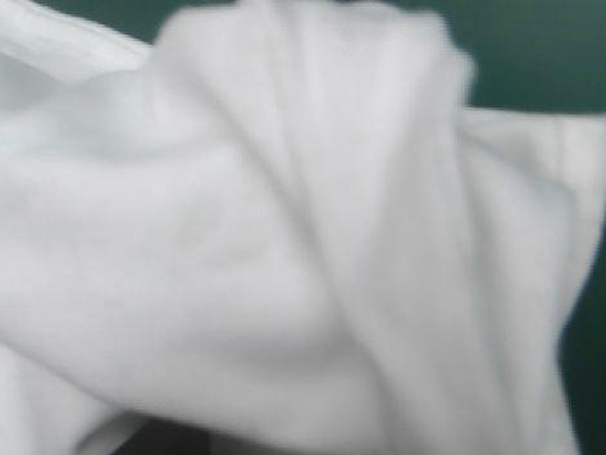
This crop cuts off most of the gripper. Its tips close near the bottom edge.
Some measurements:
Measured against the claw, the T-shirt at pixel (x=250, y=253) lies left.
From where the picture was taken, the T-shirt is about 10.3 centimeters away.
